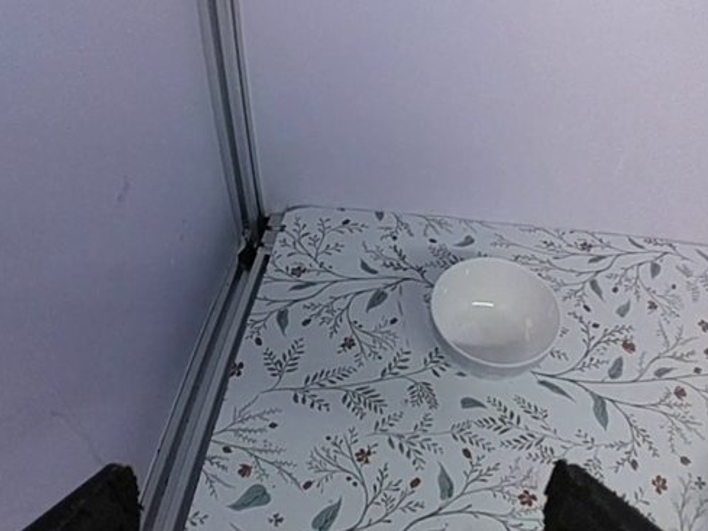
I want the one farther from the camera, point <183, 196> or point <335, 501>.
A: point <183, 196> B: point <335, 501>
A
Depth of point <151, 447> from the viewer?
A: 15.6 inches B: 31.4 inches
A
Point <99, 261> or point <391, 450>, farther from camera?
A: point <99, 261> B: point <391, 450>
B
Camera distance of point <89, 216>?
A: 17.5 inches B: 7.9 inches C: 26.0 inches D: 11.8 inches
D
Say the depth of point <520, 528>.
A: 13.1 inches B: 8.9 inches
A
